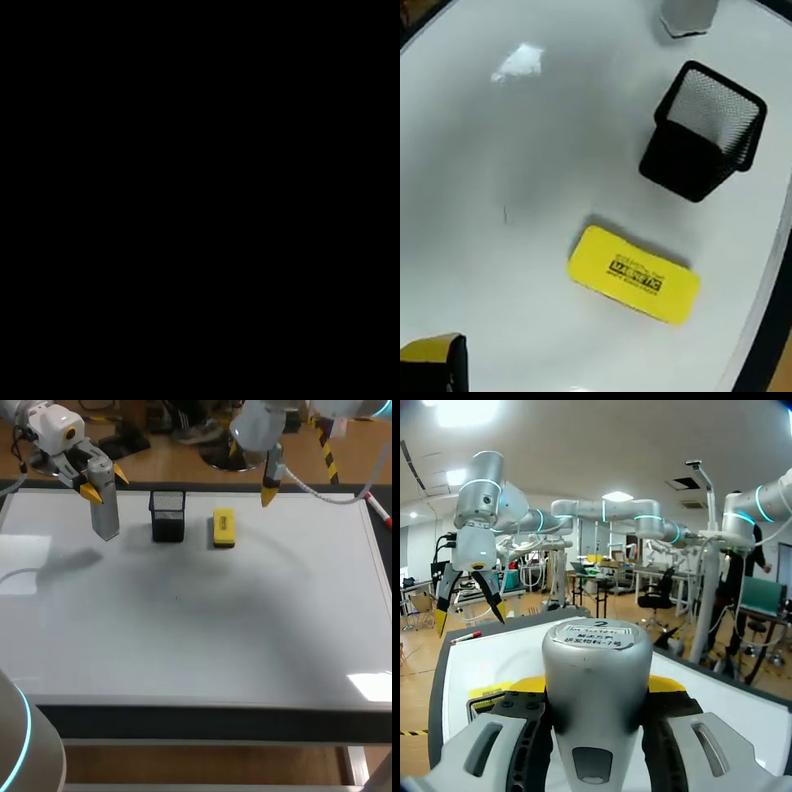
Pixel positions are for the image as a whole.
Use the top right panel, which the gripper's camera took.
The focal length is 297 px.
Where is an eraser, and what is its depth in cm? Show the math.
Pixel: (633, 271)
Edge pixels: (574, 248), (692, 304)
Apparent size = √((692 - 574)² + (304 - 248)²) = 131 px
Physical size ≈ 11.0 cm
Depth = focal length · physical size / apparent size = 297 · 11.0 / 131 = 24.9 cm
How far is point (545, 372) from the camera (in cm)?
23.4
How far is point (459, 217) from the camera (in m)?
0.256
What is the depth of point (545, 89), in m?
0.303
